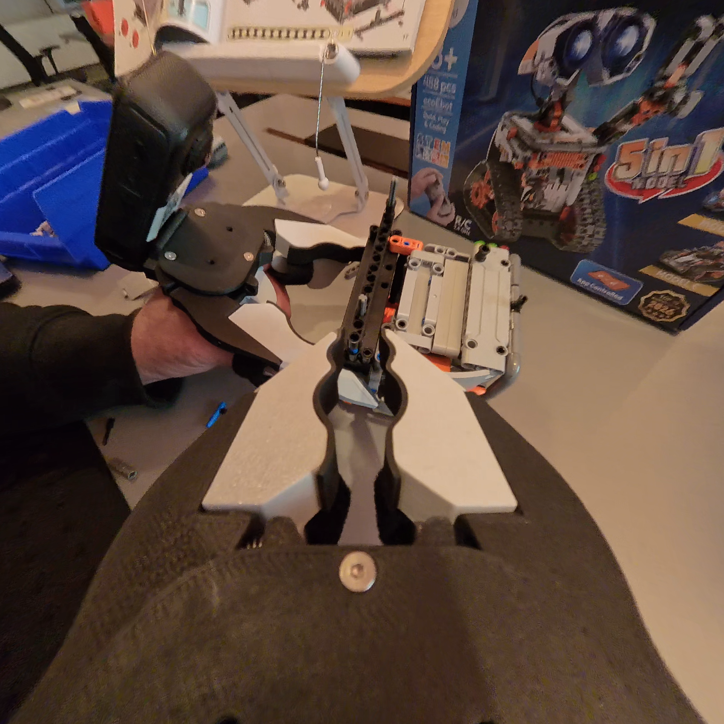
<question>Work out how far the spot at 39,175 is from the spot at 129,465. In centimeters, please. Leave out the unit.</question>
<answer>52.7</answer>
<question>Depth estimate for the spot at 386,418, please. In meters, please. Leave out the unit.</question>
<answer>0.250</answer>
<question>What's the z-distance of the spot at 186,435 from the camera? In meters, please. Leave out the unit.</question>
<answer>0.257</answer>
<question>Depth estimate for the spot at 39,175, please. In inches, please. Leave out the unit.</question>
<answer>18.3</answer>
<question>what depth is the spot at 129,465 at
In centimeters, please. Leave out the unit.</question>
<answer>24.7</answer>
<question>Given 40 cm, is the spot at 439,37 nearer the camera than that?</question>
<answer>yep</answer>
